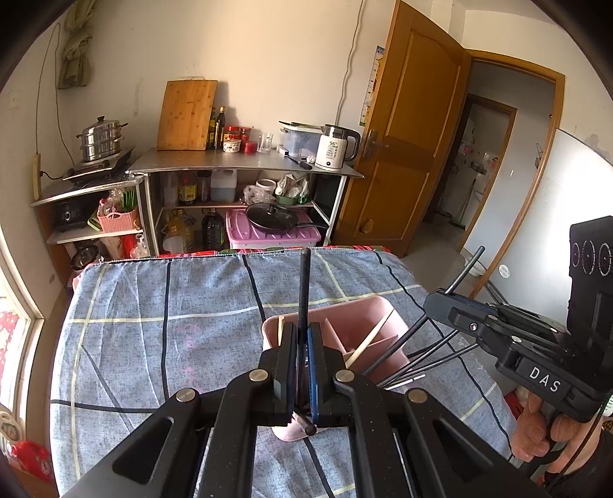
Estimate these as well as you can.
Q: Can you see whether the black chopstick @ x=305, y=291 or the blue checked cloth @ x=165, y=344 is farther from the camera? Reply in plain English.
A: Given the black chopstick @ x=305, y=291 and the blue checked cloth @ x=165, y=344, the farther one from the lens is the blue checked cloth.
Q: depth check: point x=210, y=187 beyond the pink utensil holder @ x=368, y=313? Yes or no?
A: yes
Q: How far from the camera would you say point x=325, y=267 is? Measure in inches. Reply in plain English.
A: From the lens, point x=325, y=267 is about 20.2 in away.
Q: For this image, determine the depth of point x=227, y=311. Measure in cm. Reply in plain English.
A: Point x=227, y=311 appears at a camera distance of 37.3 cm.
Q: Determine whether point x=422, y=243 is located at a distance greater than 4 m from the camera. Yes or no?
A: no
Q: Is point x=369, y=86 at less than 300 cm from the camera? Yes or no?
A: yes
